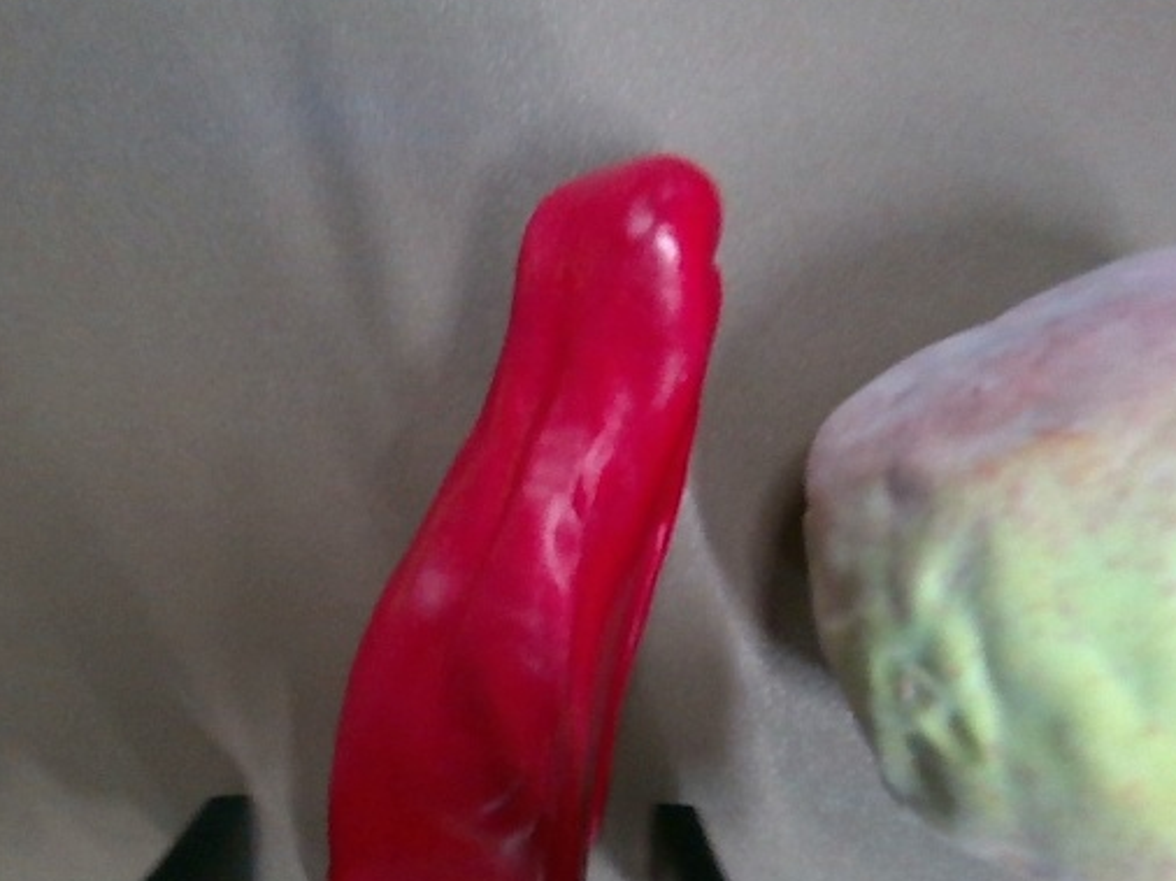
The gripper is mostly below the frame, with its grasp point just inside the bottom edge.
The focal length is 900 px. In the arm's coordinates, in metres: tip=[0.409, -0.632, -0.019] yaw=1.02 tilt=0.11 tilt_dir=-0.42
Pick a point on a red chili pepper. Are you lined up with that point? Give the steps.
Red chili pepper: at (514, 640)
Going straight down, the gripper lands at: (452, 873)
Error right in the image: about 0.012 m
Error up in the image: about 0.058 m
Image right, in the arm's axes = (cos(yaw), sin(yaw)) = (cos(1.02), sin(1.02)) = (0.523, 0.852)
Image up, in the arm's axes = (-sin(yaw), cos(yaw)) = (-0.852, 0.523)
Move = error right * image right + error up * image up = 0.012 * (0.523, 0.852) + 0.058 * (-0.852, 0.523) = (-0.043, 0.041) m
Target = tip + move = (0.409, -0.632) + (-0.043, 0.041) = (0.366, -0.591) m
Distance to move = sqrt((-0.043)^2 + 0.041^2) = 0.059 m
Lined up (within 0.02 m)? 0.059 >= 0.02, so no
